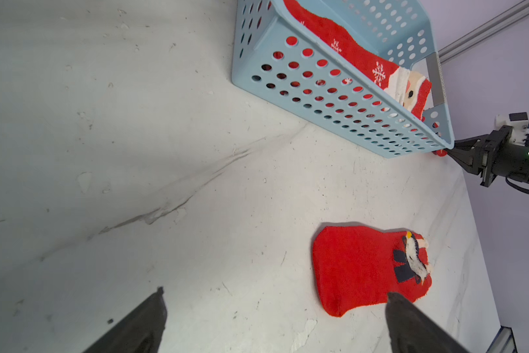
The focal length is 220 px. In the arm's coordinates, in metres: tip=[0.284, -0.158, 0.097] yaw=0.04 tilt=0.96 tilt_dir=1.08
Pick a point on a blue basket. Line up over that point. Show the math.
Blue basket: pixel (309, 89)
Where the gripper would land: (213, 287)
Offset right in the image ≈ 0.058 m
Offset up in the image ≈ 0.155 m
Image right, in the arm's axes = (cos(yaw), sin(yaw)) = (cos(0.04), sin(0.04)) = (0.999, 0.040)
Image up, in the arm's axes = (-sin(yaw), cos(yaw)) = (-0.040, 0.999)
Move = offset right × image right + offset up × image up = 0.058 × (0.999, 0.040) + 0.155 × (-0.040, 0.999) = (0.052, 0.157) m
Goal = tip + move = (0.284, -0.158) + (0.052, 0.157) = (0.336, -0.001) m
Length of the move = √(0.052² + 0.157²) = 0.165 m
Already lined up (within 0.02 m)? 0.165 ≥ 0.02, so no
